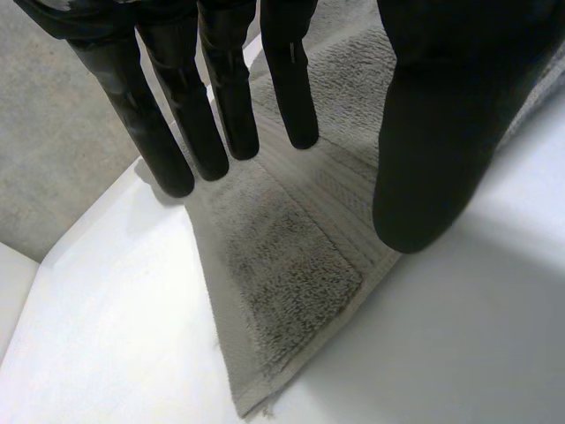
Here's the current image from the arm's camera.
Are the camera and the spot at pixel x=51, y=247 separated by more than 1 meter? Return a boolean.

false

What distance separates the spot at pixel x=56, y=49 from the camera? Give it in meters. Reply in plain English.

The spot at pixel x=56, y=49 sits about 0.551 meters away.

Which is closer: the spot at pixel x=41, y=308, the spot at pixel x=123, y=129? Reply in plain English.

The spot at pixel x=41, y=308 is closest.

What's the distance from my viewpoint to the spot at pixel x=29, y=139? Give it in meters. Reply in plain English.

The depth is 0.572 meters.

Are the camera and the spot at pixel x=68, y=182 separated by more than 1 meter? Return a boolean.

false

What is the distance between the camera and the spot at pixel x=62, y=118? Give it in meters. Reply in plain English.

Estimated at 0.583 meters.

